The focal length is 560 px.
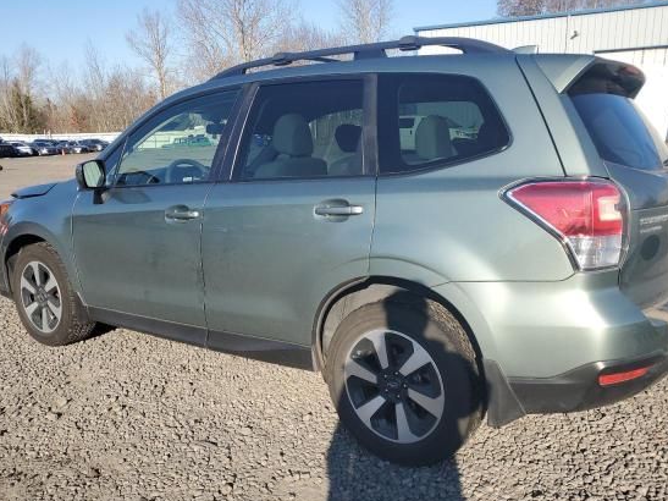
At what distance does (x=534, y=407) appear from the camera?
2.36 metres

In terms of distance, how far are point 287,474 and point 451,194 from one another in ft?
4.95

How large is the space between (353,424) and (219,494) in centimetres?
71

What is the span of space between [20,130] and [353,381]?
88.8 metres

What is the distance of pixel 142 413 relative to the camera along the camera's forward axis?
129 inches

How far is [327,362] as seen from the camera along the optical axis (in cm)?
279

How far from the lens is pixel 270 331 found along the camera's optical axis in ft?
9.79

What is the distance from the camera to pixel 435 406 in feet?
8.22

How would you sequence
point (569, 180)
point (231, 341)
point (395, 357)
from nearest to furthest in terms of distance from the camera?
point (569, 180), point (395, 357), point (231, 341)

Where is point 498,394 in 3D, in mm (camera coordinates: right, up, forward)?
(712, -620, 2377)

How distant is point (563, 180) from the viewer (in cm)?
221

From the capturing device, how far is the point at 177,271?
3279mm

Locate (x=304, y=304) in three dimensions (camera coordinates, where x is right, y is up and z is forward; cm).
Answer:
(-15, -28, 281)

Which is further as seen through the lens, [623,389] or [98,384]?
[98,384]

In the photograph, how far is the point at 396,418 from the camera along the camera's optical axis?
2.64 m

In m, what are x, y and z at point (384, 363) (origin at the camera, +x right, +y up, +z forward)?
(0.24, -0.54, 2.63)

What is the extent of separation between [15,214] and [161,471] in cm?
258

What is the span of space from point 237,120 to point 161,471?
1.91 metres

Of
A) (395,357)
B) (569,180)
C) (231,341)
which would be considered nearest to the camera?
(569,180)

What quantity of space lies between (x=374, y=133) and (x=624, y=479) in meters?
1.96

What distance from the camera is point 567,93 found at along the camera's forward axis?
2.39m

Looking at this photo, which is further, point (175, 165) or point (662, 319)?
point (175, 165)

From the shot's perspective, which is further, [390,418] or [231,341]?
[231,341]
